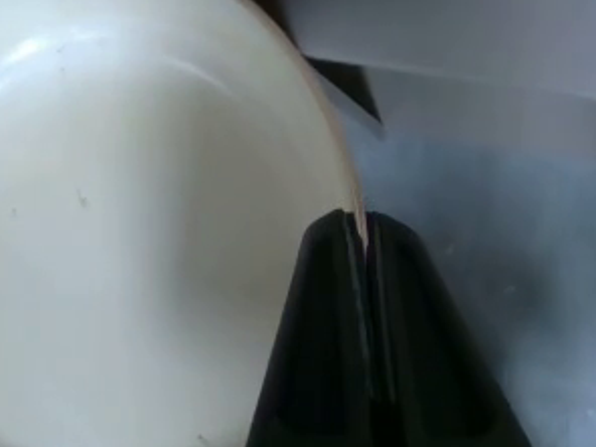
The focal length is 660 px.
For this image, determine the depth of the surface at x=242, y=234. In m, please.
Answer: 0.168 meters
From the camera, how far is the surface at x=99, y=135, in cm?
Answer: 17.8 centimeters
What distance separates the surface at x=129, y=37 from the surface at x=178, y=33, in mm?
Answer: 14 millimeters
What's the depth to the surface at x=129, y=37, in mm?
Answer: 172 millimeters
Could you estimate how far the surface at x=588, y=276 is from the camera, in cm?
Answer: 80.1 centimeters
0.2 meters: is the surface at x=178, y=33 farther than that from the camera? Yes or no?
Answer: no
